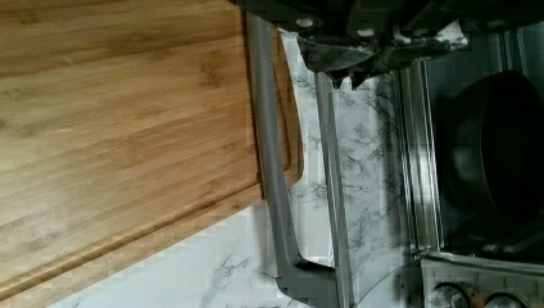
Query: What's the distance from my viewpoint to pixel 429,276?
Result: 0.411 m
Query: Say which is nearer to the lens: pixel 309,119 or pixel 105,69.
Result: pixel 105,69
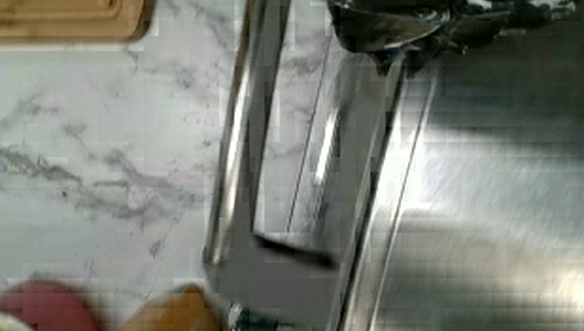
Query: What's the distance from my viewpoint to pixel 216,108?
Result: 0.441 m
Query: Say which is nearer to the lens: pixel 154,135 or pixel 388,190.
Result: pixel 388,190
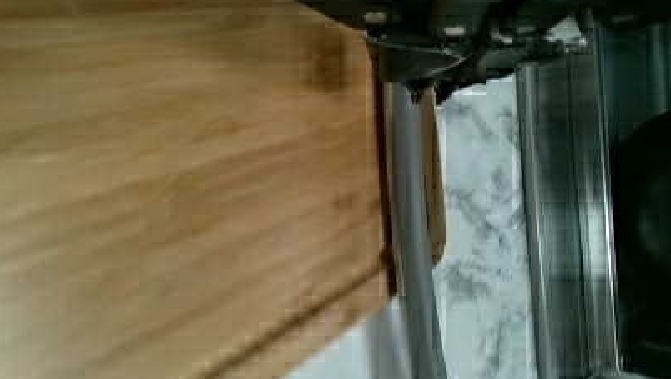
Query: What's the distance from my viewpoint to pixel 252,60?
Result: 0.193 m
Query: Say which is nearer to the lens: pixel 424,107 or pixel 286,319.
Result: pixel 286,319
